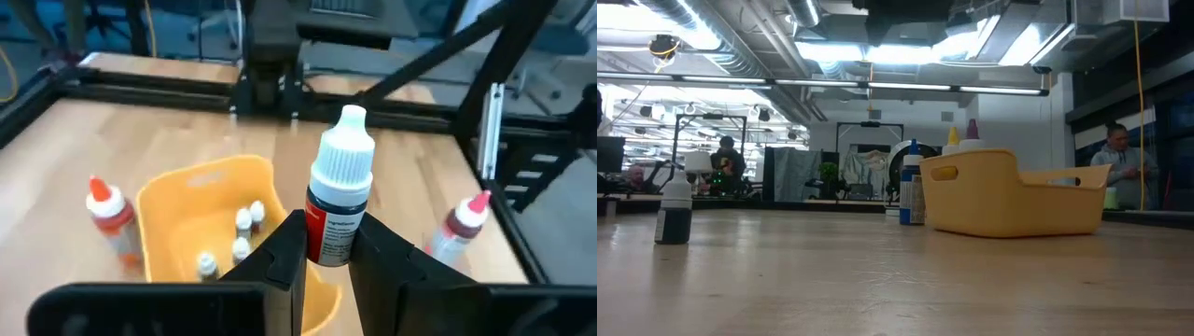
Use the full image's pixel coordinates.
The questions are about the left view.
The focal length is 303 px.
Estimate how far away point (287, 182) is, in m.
0.437
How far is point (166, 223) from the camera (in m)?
0.339
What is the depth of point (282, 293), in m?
0.046
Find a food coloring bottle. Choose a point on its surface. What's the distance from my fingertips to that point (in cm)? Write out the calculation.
Where the fingertips would meet: pixel (329, 224), depth ≈ 11.0 cm
Food coloring bottle: pixel (338, 201), depth ≈ 8.2 cm
Forward = object depth − fingertip depth = 8.2 − 11.0 = -2.8 cm
Right of the fingertips ≈ 0.0 cm
Down from the fingertips ≈ -1.1 cm
Total distance = √(forward² + right² + down²) = √((-2.8)² + 0.0² + (-1.1)²) = 3.0 cm
